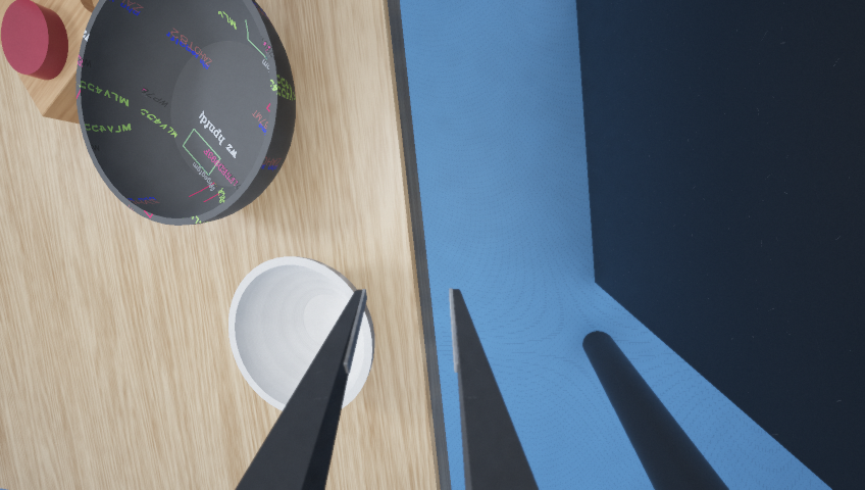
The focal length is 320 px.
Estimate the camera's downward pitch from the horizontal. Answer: 75 deg.
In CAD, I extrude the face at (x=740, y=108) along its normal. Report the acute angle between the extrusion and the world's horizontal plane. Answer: 0 deg.
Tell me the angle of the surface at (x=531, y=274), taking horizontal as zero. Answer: 0 deg.
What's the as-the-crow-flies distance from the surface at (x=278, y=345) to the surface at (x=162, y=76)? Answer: 194 millimeters.
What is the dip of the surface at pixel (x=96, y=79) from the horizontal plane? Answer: 82 deg.
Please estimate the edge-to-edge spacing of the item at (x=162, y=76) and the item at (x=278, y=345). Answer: 33 millimeters.
